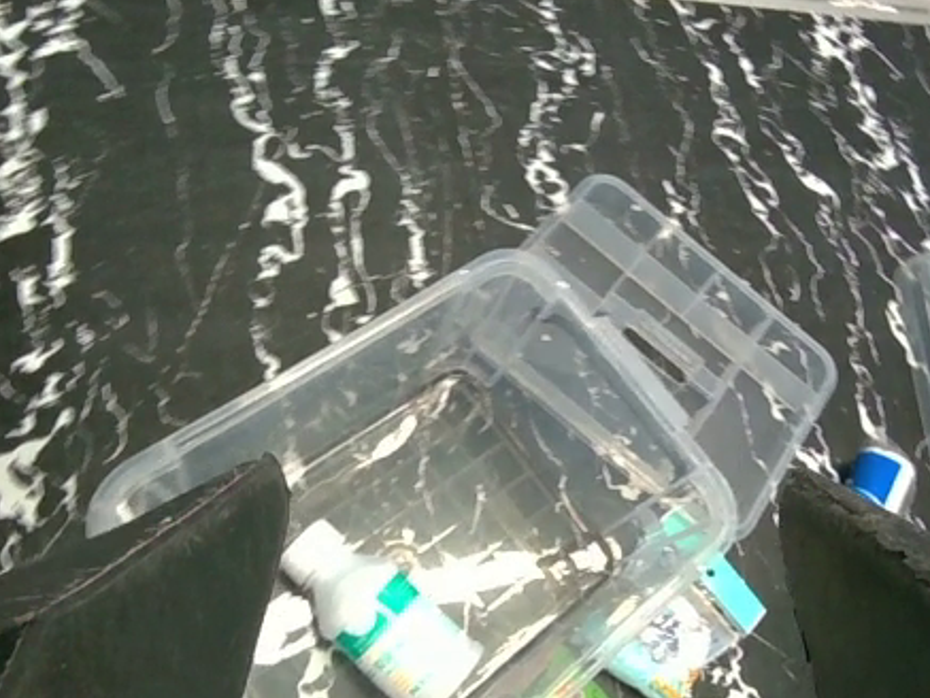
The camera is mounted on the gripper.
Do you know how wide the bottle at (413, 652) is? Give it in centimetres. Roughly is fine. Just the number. 4
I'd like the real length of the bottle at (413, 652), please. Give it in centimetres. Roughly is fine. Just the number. 10
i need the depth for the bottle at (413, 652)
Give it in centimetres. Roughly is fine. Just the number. 37
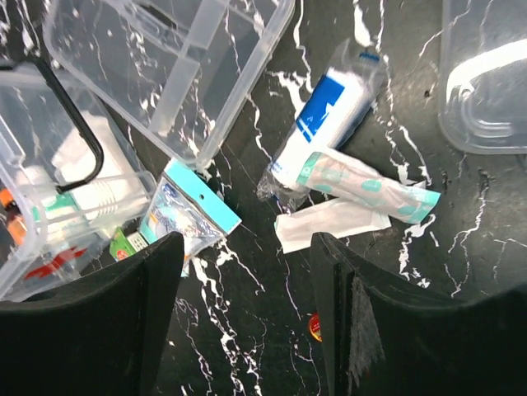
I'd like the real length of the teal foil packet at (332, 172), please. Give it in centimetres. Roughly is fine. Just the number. 9
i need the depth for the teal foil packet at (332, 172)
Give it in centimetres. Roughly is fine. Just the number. 20
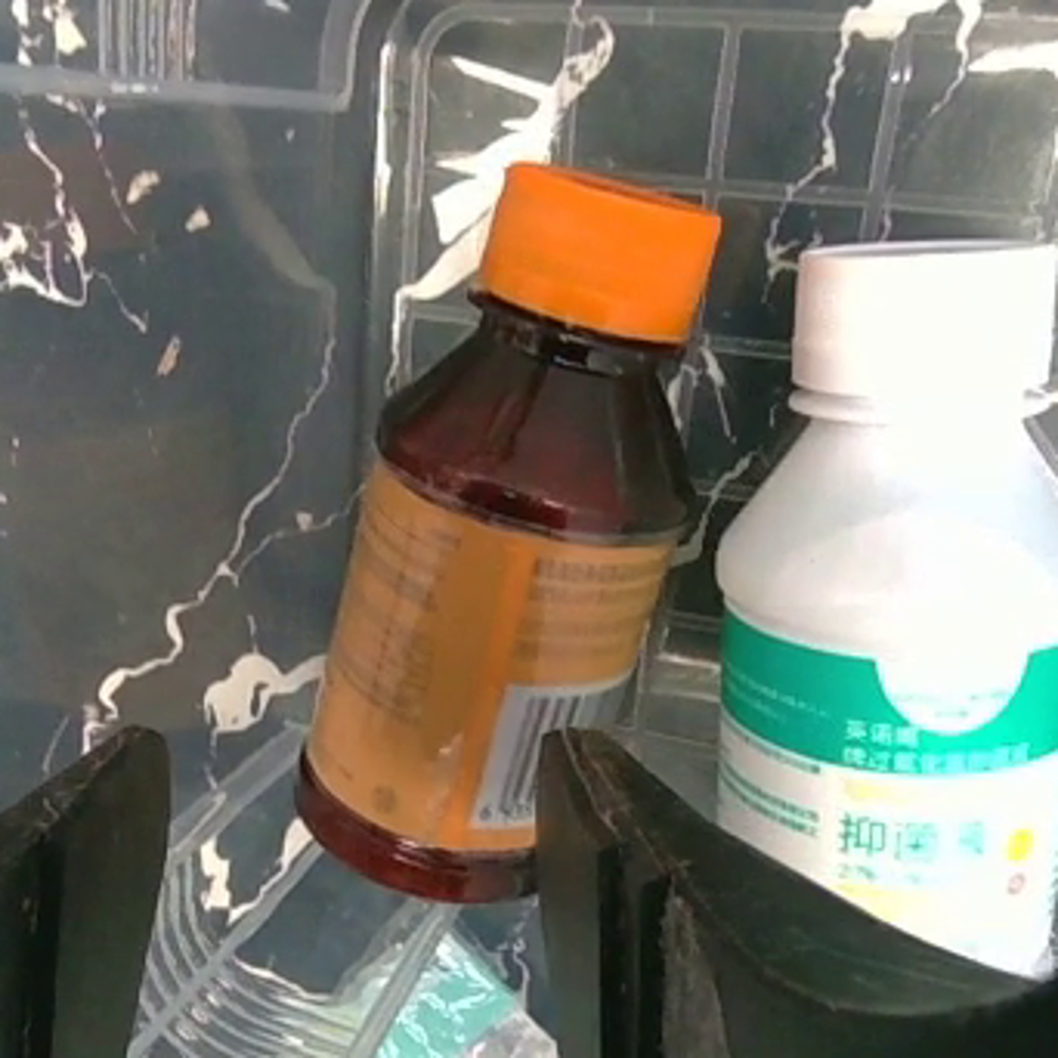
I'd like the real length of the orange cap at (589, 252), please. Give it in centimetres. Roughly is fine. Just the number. 3
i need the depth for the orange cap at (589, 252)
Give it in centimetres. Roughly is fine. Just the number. 14
